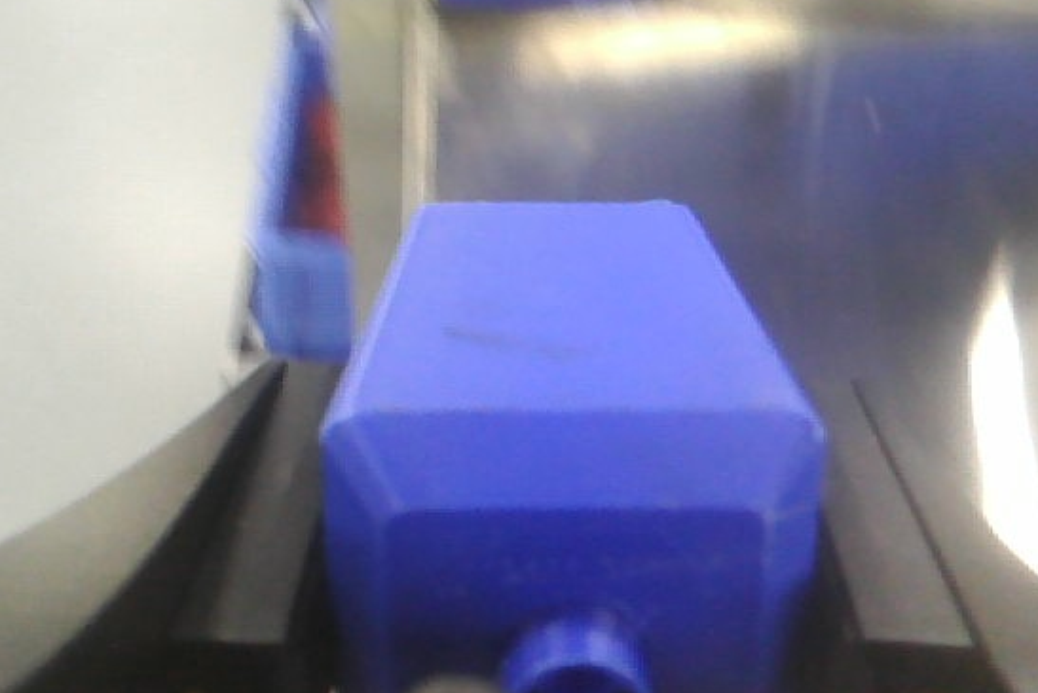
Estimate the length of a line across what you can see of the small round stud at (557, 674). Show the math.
Real size: about 1.2 cm
Edge pixels: (501, 674), (646, 674)
Size in pixels = 646 - 501 = 145 px
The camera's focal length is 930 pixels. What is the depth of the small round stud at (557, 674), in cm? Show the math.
Distance from the camera = focal length * real size / size in pixels = 930 * 1.2 / 145 = 7.7 cm
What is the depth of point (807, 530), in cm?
8.1
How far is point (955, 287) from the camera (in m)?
0.42
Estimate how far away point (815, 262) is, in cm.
42.2
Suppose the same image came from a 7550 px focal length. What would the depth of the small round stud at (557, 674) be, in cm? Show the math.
Distance from the camera = focal length * real size / size in pixels = 7550 * 1.2 / 145 = 62.5 cm
